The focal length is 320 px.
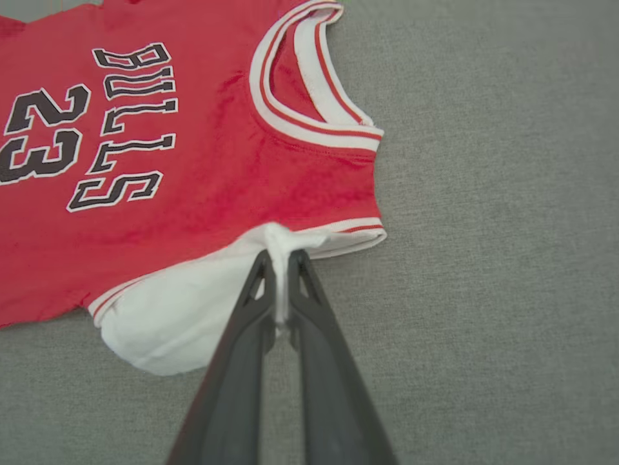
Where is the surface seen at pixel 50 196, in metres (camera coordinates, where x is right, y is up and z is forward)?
(-0.186, 0.026, 0.206)

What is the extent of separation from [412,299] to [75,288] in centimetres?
21.1

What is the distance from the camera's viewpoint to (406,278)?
0.634 feet

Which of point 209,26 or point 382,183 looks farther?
point 209,26

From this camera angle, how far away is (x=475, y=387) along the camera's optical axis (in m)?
0.180

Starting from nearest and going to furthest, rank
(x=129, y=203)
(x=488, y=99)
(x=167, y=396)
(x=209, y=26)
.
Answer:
(x=167, y=396), (x=129, y=203), (x=488, y=99), (x=209, y=26)

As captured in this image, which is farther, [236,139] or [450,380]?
[236,139]

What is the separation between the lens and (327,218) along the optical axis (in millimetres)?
199

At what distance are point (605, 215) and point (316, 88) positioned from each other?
0.630 feet

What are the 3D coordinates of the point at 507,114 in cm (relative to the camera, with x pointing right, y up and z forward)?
(13.0, 7.8, 22.4)

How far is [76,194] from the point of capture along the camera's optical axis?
20.5cm

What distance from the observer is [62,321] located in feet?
0.616

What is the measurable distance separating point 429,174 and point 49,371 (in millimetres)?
274

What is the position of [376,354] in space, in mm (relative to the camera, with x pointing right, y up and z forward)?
(37, -68, 184)

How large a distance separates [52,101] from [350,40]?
9.82 inches

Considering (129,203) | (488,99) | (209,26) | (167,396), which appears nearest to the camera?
(167,396)

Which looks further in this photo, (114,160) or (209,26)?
(209,26)

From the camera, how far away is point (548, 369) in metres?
0.181

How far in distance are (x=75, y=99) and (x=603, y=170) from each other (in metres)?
0.380

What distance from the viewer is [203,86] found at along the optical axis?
0.773 feet

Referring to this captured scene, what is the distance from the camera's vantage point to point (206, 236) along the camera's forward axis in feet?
0.654

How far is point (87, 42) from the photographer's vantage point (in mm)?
263

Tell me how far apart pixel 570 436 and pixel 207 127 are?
0.910 feet
